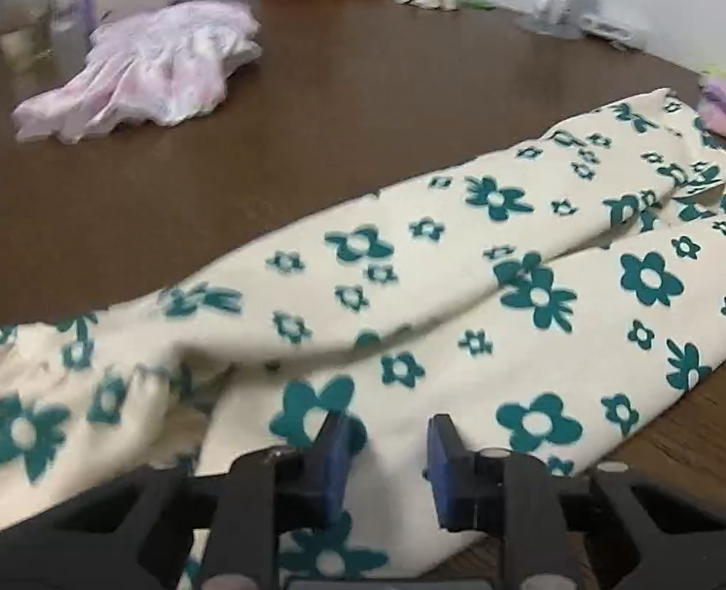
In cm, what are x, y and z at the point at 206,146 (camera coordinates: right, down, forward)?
(-10.2, -9.6, 33.4)

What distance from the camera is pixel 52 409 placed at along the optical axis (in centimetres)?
14.1

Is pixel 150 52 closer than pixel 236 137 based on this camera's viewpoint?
No

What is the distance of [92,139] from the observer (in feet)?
1.159

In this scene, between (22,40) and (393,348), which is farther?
(22,40)

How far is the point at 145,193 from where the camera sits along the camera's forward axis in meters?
0.295

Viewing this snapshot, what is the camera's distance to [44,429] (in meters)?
0.137

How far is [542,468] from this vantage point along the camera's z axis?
88 millimetres

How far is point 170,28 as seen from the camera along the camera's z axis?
436 mm

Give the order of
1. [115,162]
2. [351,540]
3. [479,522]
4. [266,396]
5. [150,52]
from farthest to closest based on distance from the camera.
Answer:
1. [150,52]
2. [115,162]
3. [266,396]
4. [351,540]
5. [479,522]

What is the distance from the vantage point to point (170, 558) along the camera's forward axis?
72mm

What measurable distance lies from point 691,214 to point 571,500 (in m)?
0.235

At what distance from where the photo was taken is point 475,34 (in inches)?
20.83

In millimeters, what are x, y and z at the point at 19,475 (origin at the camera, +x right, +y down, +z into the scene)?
(-100, 51, 128)

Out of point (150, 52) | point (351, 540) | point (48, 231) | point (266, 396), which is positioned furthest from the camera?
point (150, 52)

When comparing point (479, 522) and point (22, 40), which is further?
point (22, 40)

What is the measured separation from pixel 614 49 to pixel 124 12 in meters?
0.579

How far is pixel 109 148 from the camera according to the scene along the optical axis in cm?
34.1

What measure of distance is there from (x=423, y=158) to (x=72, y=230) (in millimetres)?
209

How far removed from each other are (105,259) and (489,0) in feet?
2.130

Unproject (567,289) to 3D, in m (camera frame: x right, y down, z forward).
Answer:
(0.078, -0.002, 0.198)

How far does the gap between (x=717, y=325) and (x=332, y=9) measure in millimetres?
579
